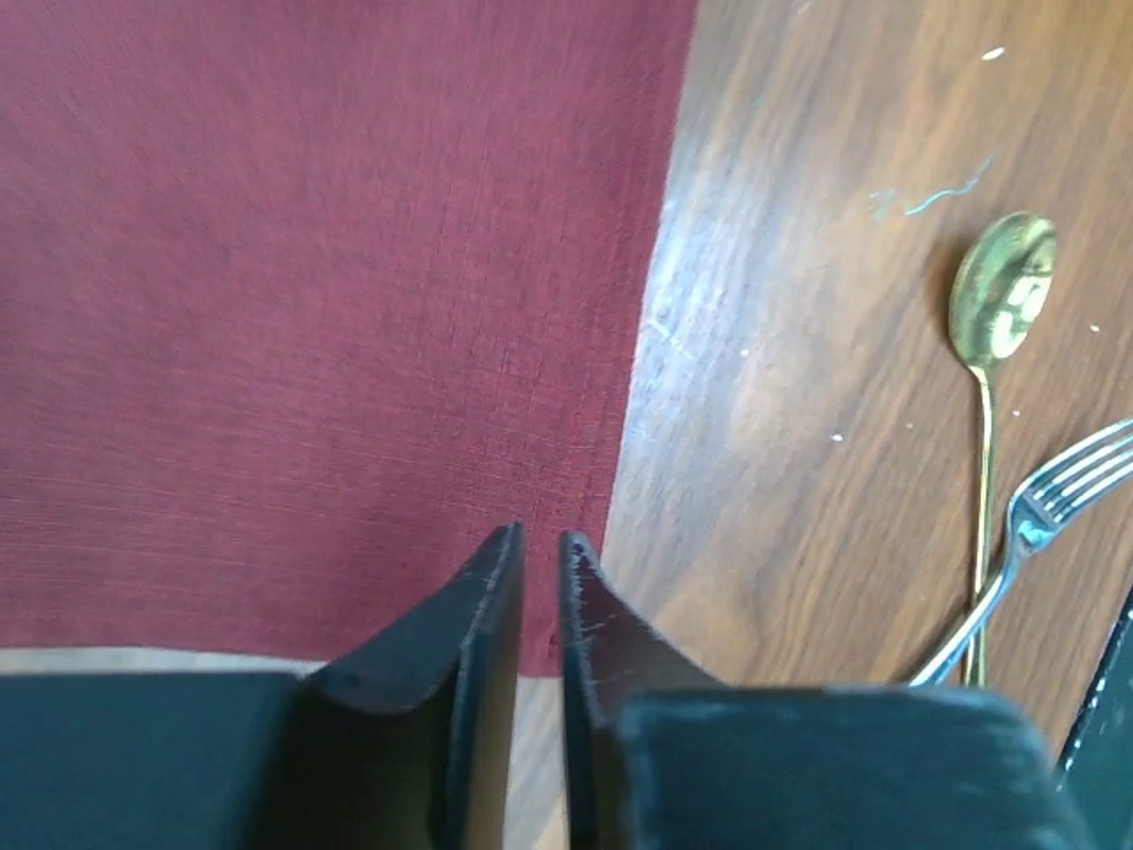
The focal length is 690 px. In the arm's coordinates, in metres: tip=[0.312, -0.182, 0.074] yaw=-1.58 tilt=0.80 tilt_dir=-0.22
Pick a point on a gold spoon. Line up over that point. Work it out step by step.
Gold spoon: pixel (1001, 293)
Where the gripper would land: (501, 497)
Error right in the picture ≈ 0.175 m
Error up in the picture ≈ 0.069 m
Picture right, in the arm's axes = (cos(yaw), sin(yaw)) = (cos(-1.58), sin(-1.58)) = (-0.009, -1.000)
Picture up, in the arm's axes = (-sin(yaw), cos(yaw)) = (1.000, -0.009)
Move = error right × picture right + error up × picture up = 0.175 × (-0.009, -1.000) + 0.069 × (1.000, -0.009) = (0.067, -0.176) m
New position = tip + move = (0.312, -0.182) + (0.067, -0.176) = (0.379, -0.358) m
Distance to move = √(0.067² + (-0.176)²) = 0.188 m
Already lined up (within 0.02 m)? 0.188 ≥ 0.02, so no
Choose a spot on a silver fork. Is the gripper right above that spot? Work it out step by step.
Silver fork: pixel (1063, 487)
Where the gripper would land: (501, 497)
Error right in the picture ≈ 0.220 m
Error up in the picture ≈ -0.004 m
Picture right, in the arm's axes = (cos(yaw), sin(yaw)) = (cos(-1.58), sin(-1.58)) = (-0.009, -1.000)
Picture up, in the arm's axes = (-sin(yaw), cos(yaw)) = (1.000, -0.009)
Move = error right × picture right + error up × picture up = 0.220 × (-0.009, -1.000) + (-0.004) × (1.000, -0.009) = (-0.006, -0.220) m
New position = tip + move = (0.312, -0.182) + (-0.006, -0.220) = (0.306, -0.402) m
Distance to move = √((-0.006)² + (-0.220)²) = 0.220 m
Lined up (within 0.02 m)? 0.220 ≥ 0.02, so no
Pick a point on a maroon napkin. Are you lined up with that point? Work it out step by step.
Maroon napkin: pixel (319, 301)
Where the gripper would land: (501, 497)
Error right in the picture ≈ -0.052 m
Error up in the picture ≈ 0.058 m
Picture right, in the arm's axes = (cos(yaw), sin(yaw)) = (cos(-1.58), sin(-1.58)) = (-0.009, -1.000)
Picture up, in the arm's axes = (-sin(yaw), cos(yaw)) = (1.000, -0.009)
Move = error right × picture right + error up × picture up = -0.052 × (-0.009, -1.000) + 0.058 × (1.000, -0.009) = (0.058, 0.051) m
New position = tip + move = (0.312, -0.182) + (0.058, 0.051) = (0.370, -0.131) m
Distance to move = √(0.058² + 0.051²) = 0.077 m
Lined up (within 0.02 m)? 0.077 ≥ 0.02, so no
